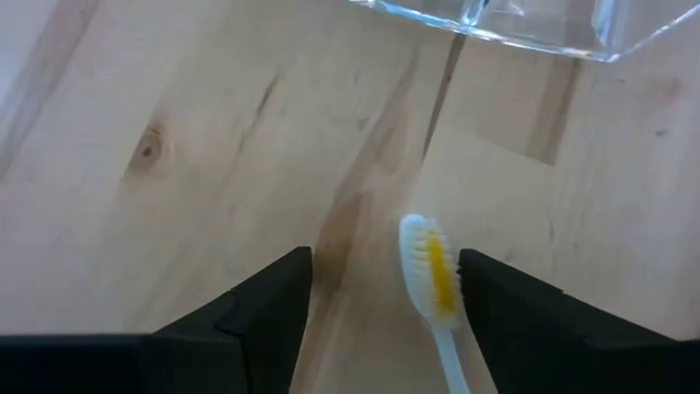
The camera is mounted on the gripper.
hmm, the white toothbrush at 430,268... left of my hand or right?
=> right
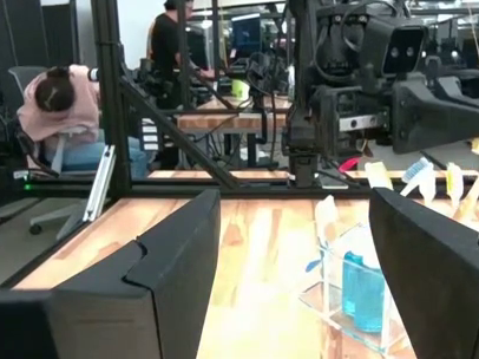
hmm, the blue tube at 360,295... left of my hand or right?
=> right
